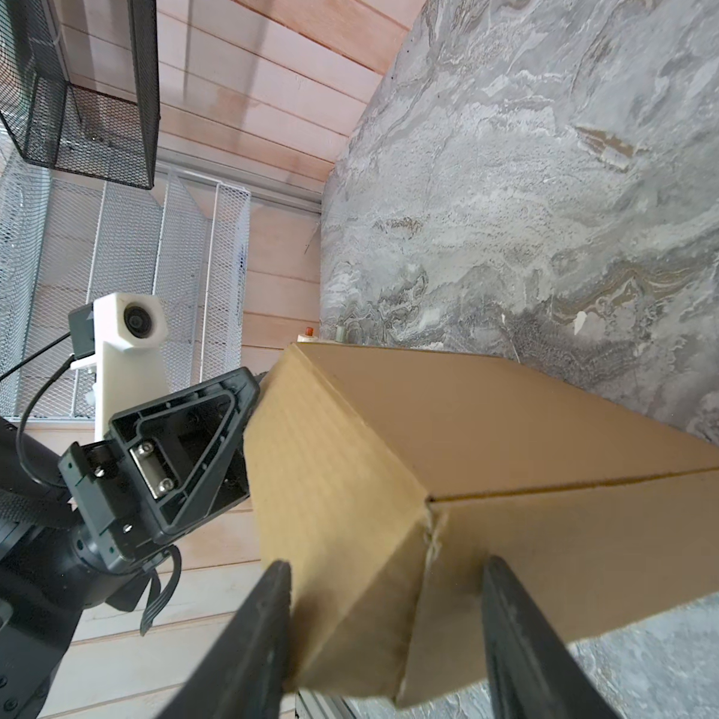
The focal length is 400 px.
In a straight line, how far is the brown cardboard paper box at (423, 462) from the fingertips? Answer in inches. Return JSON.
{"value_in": 1.1}
